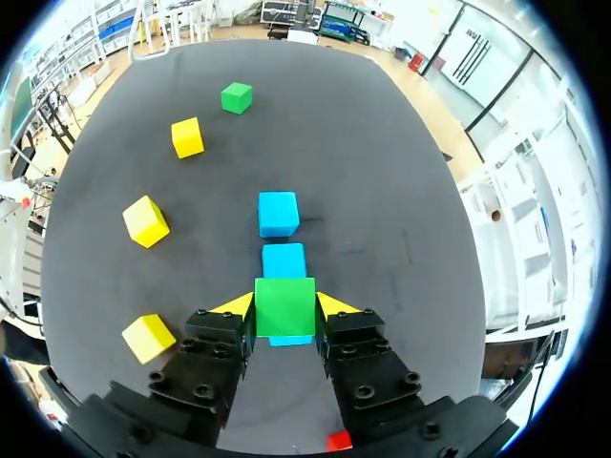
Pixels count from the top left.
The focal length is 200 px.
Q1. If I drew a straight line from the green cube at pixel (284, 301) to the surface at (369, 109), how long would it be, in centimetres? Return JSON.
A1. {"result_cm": 32.0}

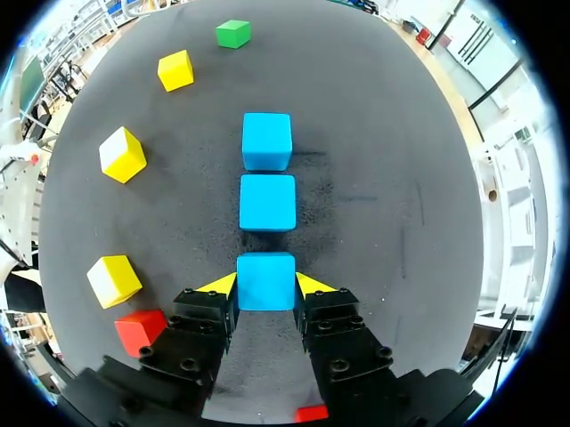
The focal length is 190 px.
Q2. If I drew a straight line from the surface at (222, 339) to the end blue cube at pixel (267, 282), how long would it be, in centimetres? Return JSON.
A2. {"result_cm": 3.7}

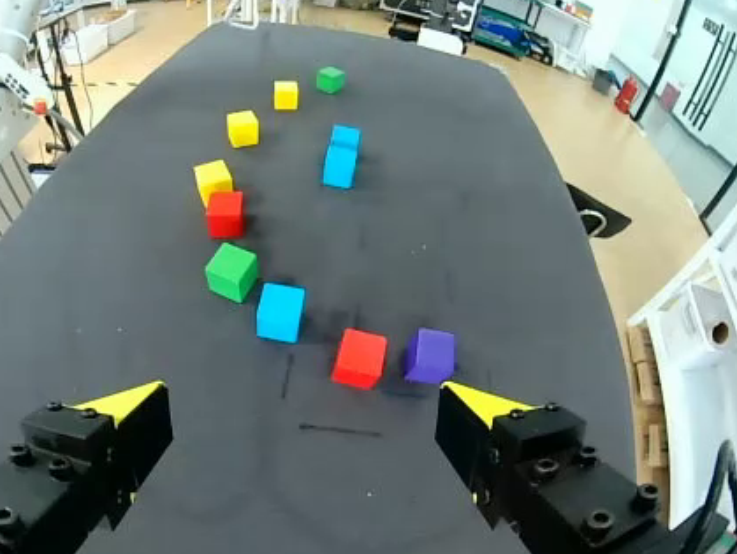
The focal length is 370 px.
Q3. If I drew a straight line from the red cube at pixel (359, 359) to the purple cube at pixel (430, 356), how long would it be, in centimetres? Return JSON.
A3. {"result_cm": 5.0}

